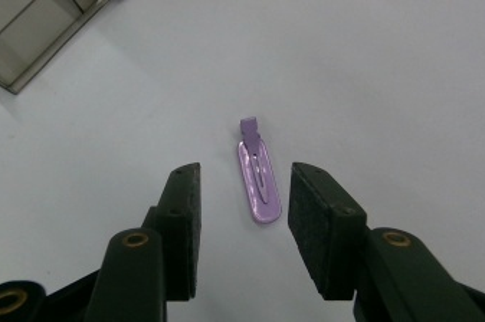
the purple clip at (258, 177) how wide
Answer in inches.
It measures about 0.6 inches.

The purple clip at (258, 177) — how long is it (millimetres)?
I'd put the purple clip at (258, 177) at 52 millimetres.

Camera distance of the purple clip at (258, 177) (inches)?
About 6.2 inches from the camera.

